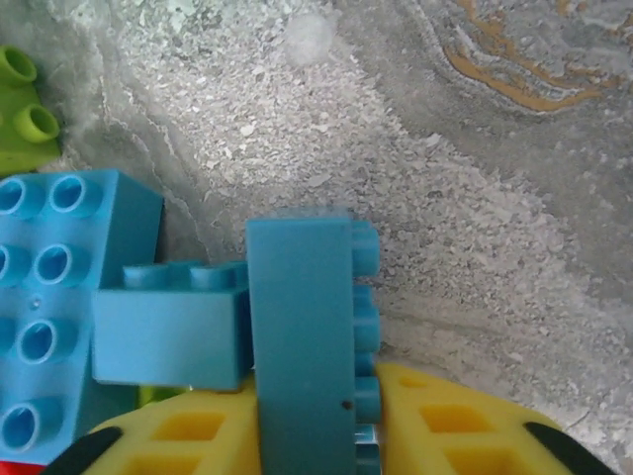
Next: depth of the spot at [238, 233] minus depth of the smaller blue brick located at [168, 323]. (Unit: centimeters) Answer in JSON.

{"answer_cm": 2.8}

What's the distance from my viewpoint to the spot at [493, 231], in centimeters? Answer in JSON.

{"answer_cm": 9.3}

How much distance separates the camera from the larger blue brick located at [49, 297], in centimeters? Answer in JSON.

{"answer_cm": 8.3}

